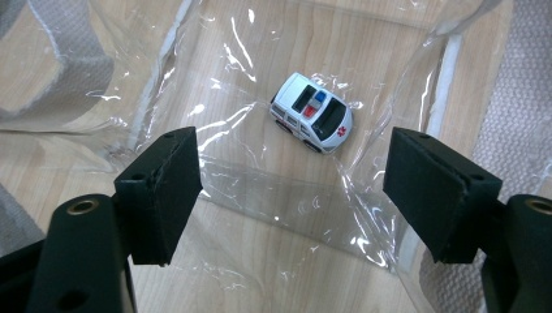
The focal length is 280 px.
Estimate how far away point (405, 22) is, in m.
0.24
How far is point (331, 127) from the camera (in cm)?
20.6
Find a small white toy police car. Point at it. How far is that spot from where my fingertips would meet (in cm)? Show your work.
Where the fingertips would meet: pixel (288, 144), depth: about 10.8 cm
Small white toy police car: pixel (311, 114), depth: about 19.9 cm
Ahead = object depth - fingertip depth = 19.9 - 10.8 = 9.1 cm
Right of the fingertips: about 2.0 cm
Down from the fingertips: about -2.5 cm
Total distance = sqrt(ahead^2 + right^2 + down^2) = sqrt(9.1^2 + 2.0^2 + (-2.5)^2) = 9.6 cm
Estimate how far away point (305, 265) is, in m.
0.22
